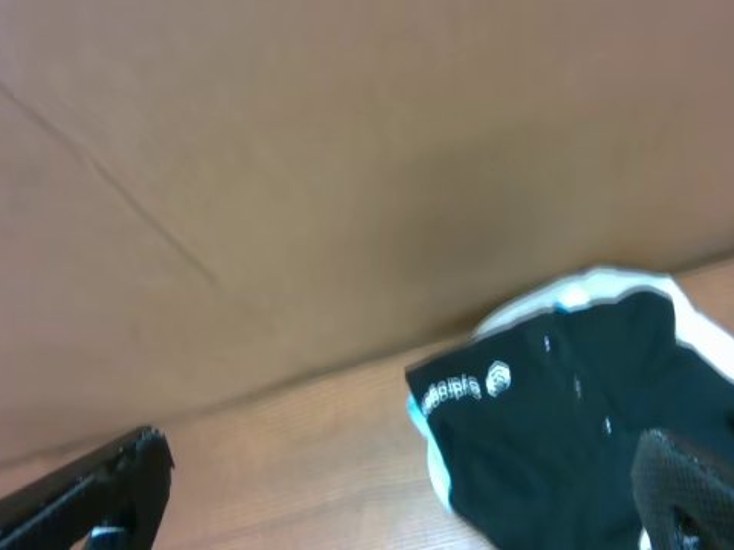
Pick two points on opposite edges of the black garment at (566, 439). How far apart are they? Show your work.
True size ≈ 23.0 cm
Edge pixels: (451, 487), (722, 376)
Size in pixels = sqrt((722 - 451)^2 + (487 - 376)^2) = 293 px
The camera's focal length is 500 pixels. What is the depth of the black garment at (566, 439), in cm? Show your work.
Distance from the camera = focal length * true size / size in pixels = 500 * 23.0 / 293 = 39.2 cm
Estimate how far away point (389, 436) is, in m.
0.584
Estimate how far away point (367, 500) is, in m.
0.548
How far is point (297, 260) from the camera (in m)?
0.454
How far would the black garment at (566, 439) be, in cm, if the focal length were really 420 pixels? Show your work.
Distance from the camera = focal length * true size / size in pixels = 420 * 23.0 / 293 = 33.0 cm
